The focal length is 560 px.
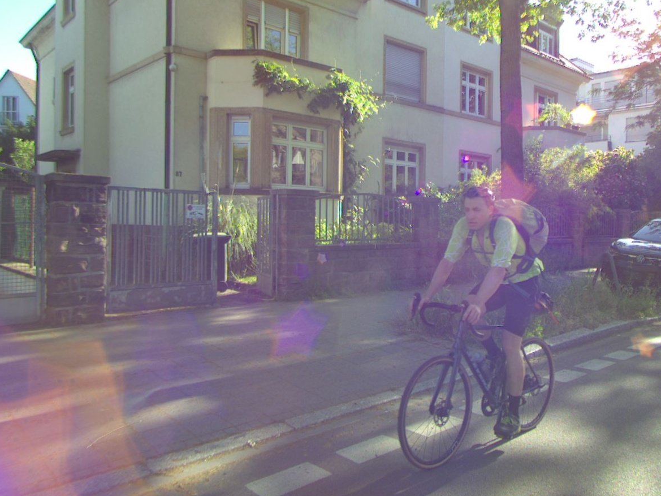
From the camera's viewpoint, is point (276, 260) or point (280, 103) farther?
point (280, 103)

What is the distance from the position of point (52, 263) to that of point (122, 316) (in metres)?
1.10

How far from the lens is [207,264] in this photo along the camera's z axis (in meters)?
8.58

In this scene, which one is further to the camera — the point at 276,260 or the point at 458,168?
the point at 458,168

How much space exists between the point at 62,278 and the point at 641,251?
998 centimetres

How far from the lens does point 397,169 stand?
21.0m

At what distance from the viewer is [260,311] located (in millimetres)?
8122

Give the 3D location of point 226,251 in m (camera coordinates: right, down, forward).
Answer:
(-2.20, 0.07, 12.10)

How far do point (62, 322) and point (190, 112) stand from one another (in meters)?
7.47

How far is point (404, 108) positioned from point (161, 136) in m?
8.10

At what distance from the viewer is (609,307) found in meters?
8.75

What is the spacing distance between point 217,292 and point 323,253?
6.59 ft

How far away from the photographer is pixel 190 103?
13.4m

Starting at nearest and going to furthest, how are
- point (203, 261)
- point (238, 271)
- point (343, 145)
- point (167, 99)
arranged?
point (203, 261) → point (238, 271) → point (167, 99) → point (343, 145)

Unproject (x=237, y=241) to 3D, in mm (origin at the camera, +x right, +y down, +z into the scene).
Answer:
(-1985, -142, 12186)

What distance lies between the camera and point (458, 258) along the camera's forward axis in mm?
3918

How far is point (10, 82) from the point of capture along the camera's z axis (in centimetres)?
5426

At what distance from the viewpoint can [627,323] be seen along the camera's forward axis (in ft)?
26.5

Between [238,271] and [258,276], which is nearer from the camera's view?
[258,276]

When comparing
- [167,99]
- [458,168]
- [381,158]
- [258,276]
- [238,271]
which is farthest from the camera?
[458,168]

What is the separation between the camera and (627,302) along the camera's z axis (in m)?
8.84

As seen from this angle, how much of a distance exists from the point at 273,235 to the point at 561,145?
17.1 m

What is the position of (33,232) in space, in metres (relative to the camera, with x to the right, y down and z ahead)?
(-3.62, -0.19, 7.09)
